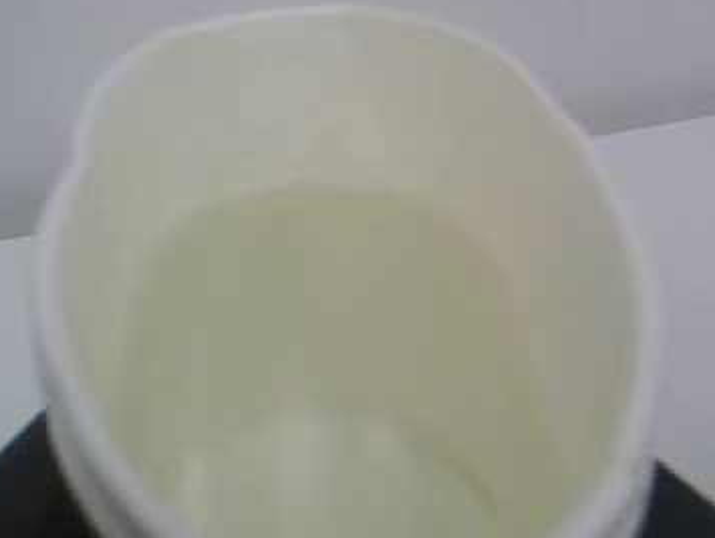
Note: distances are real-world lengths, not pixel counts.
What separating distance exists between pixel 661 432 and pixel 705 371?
31mm

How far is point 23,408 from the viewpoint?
0.287 m

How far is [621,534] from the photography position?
0.284ft

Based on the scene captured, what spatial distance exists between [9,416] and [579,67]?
0.263 m

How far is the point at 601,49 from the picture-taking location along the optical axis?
0.409 m

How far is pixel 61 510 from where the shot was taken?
0.302 ft

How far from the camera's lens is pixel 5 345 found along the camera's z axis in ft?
1.011

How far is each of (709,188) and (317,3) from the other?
0.164m

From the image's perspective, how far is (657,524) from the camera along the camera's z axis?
0.282 feet

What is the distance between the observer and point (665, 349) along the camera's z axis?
0.974 feet

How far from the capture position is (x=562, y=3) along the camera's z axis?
1.275ft

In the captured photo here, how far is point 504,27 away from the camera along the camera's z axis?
1.271 ft

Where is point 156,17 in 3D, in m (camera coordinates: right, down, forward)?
(-0.071, -0.089, 0.341)

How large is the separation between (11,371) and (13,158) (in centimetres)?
9.8

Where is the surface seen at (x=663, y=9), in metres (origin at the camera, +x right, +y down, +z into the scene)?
(0.125, -0.106, 0.406)

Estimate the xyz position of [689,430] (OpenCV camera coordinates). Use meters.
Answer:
(0.091, 0.044, 0.285)

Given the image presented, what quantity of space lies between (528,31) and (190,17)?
0.448 ft
